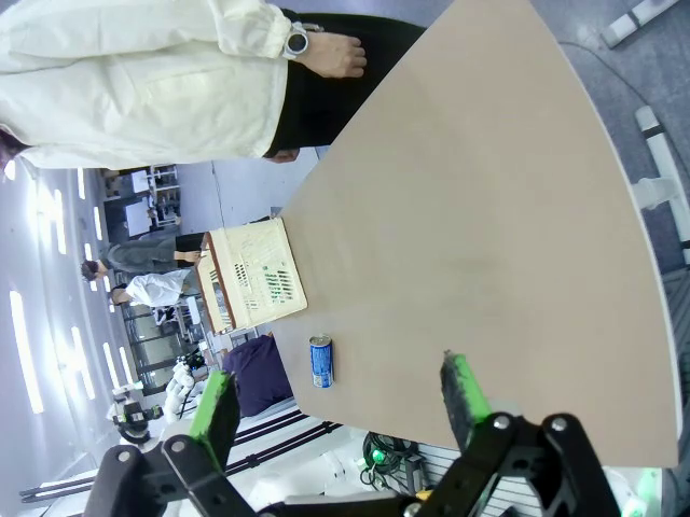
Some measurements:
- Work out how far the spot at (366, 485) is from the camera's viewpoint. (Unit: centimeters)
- 104.1cm
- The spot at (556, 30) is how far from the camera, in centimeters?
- 108.3cm
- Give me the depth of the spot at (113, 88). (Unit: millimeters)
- 560mm
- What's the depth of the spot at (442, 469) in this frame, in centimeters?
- 88.3cm
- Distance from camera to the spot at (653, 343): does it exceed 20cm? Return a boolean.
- true
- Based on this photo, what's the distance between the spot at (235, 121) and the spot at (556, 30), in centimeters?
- 121.7cm
